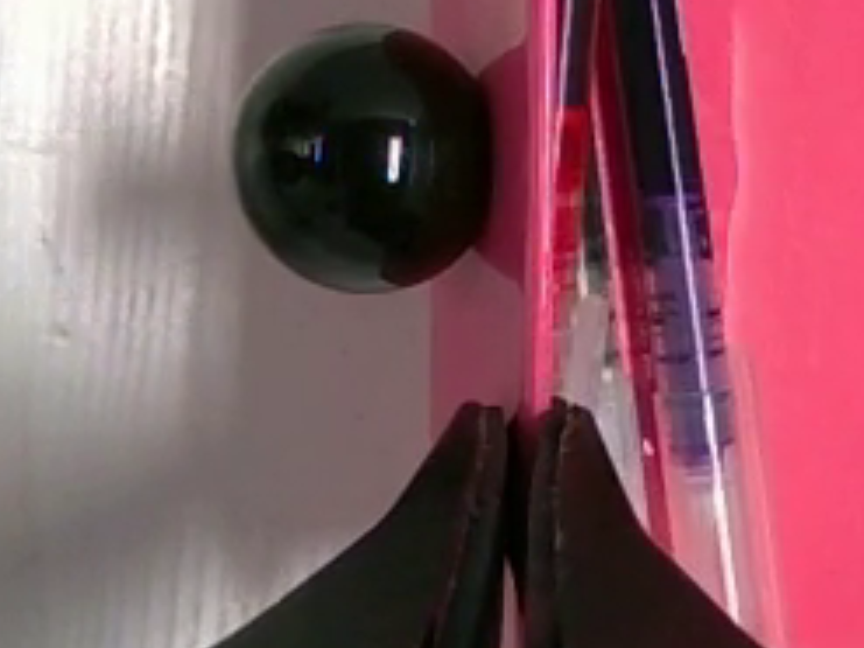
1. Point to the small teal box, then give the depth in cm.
I'd need a view that shows the small teal box, and this one doesn't.
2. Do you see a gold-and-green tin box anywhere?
No
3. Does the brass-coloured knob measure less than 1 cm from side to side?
No brass-coloured knob in view, so I can't say.
